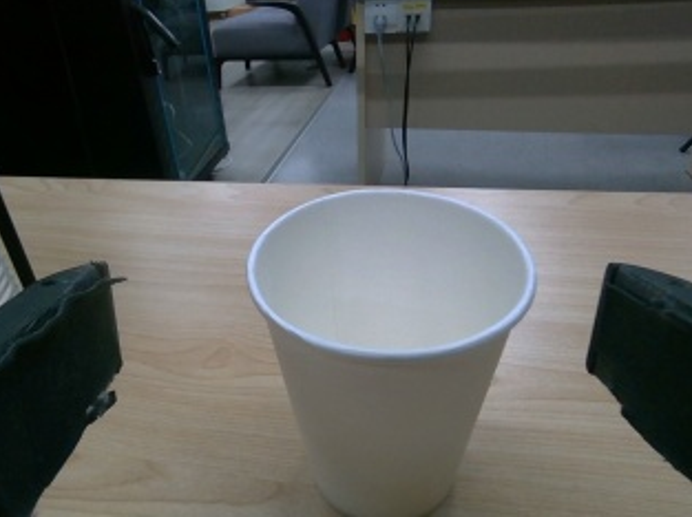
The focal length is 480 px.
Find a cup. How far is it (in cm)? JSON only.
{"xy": [394, 272], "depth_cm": 17.0}
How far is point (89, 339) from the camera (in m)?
0.077
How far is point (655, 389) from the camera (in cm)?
7.4
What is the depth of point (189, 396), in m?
0.208
